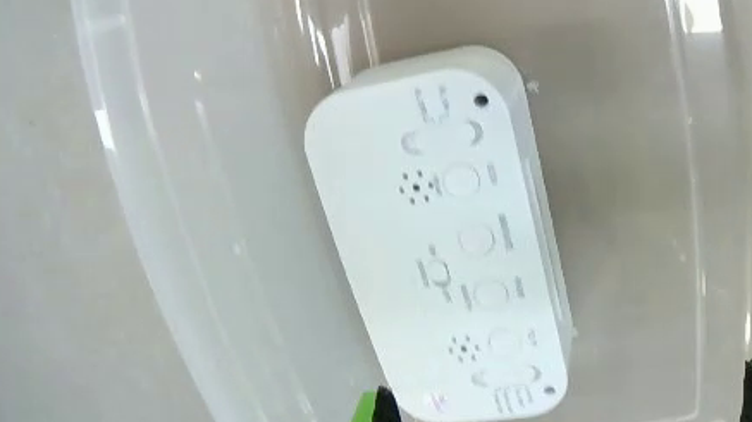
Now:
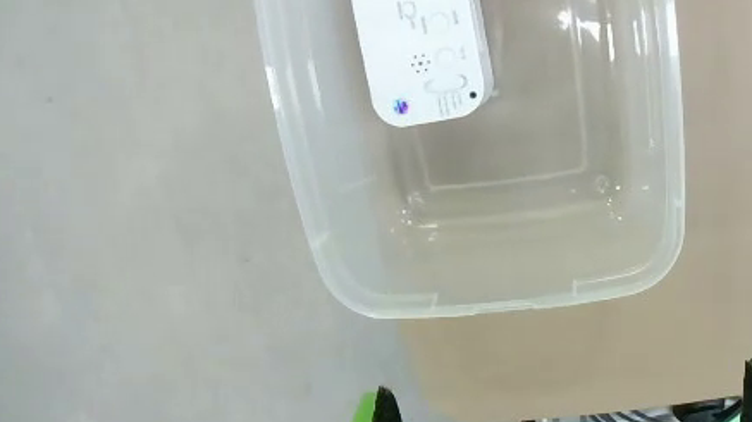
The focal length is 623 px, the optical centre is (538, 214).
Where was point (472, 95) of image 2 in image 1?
[548, 391]
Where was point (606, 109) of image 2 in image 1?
[731, 346]
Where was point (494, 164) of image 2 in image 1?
[569, 412]
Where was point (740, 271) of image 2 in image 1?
out of view
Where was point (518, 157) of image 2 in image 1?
[603, 405]
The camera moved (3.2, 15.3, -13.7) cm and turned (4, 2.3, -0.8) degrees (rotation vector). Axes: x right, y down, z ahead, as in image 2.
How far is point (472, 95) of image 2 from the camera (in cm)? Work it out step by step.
Match in image 1: (548, 391)
Lens distortion: small
Corrected for the turn = (548, 391) rotated by (-4, -2.3, 0.8) degrees = (520, 439)
Shift in y = 439 - 95 = 344 px
Pixels from centre = 439 - 214 = 225 px
Depth = (focal length * move down - pixels from centre * move ahead) / shift = (623 * 15.3 - 225 * (-13.7)) / 344 = (9531.9 - (-3082.5)) / 344 = 12614.4 / 344 = 36.7 cm
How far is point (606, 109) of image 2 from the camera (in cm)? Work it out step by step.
Match in image 1: (731, 346)
Lens distortion: too large to triangulate
Depth by eye ~ 41.3 cm
